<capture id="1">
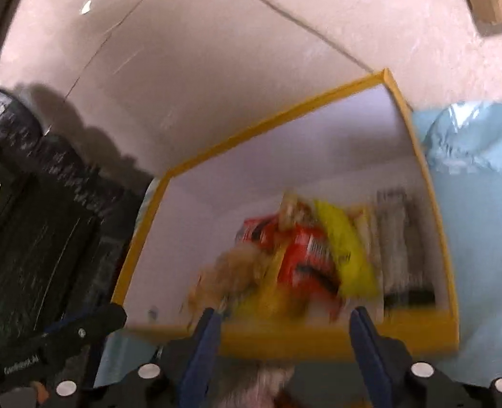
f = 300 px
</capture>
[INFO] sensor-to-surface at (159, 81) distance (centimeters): 38
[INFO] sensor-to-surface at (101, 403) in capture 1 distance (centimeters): 6
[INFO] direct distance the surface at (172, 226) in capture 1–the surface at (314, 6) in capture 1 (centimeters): 33
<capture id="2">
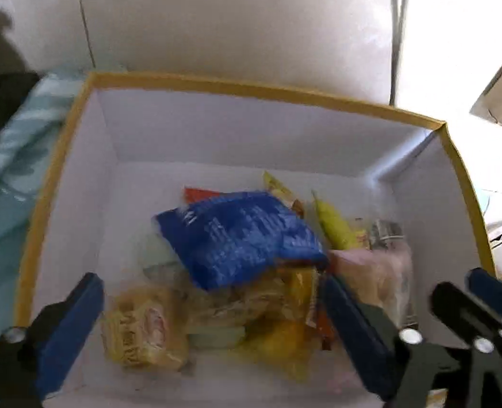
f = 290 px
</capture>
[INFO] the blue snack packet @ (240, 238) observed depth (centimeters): 19
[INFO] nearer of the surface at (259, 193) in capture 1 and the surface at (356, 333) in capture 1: surface at (356, 333) in capture 1
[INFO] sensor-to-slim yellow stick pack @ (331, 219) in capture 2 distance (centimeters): 26
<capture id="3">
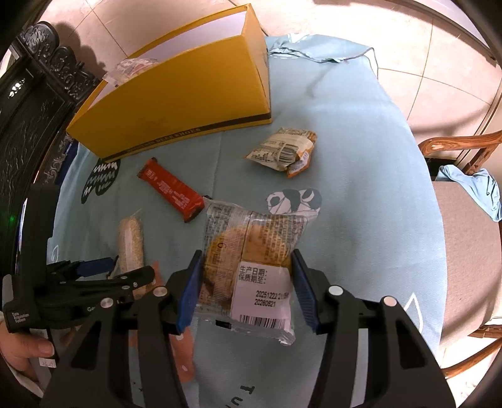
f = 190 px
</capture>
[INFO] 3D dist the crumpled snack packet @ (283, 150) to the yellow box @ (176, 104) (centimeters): 13
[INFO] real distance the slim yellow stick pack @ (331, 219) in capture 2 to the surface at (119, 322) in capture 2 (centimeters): 19
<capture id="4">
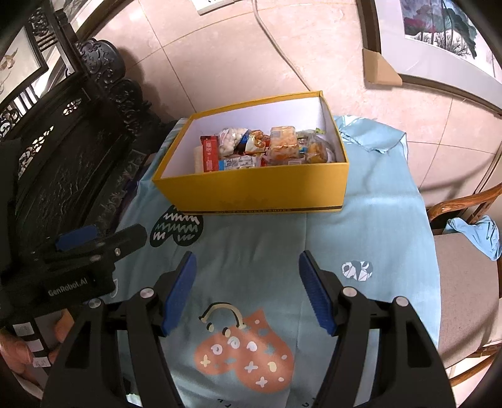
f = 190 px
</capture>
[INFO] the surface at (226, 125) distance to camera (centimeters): 45
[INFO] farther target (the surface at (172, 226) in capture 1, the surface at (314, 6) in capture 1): surface at (172, 226) in capture 1
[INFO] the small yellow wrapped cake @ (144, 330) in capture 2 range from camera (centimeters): 17
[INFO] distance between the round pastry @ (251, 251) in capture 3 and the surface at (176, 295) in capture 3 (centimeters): 5
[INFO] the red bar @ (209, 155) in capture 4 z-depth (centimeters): 34
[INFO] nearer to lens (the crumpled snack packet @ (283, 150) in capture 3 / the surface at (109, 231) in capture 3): crumpled snack packet @ (283, 150) in capture 3
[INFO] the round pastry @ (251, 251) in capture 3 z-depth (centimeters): 11
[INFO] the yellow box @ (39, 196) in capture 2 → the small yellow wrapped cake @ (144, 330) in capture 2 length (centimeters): 11
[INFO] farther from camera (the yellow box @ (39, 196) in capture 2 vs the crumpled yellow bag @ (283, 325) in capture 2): crumpled yellow bag
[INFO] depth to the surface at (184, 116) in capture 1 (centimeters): 42
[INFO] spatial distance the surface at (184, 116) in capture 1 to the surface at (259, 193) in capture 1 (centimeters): 16
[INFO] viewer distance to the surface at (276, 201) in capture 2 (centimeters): 21
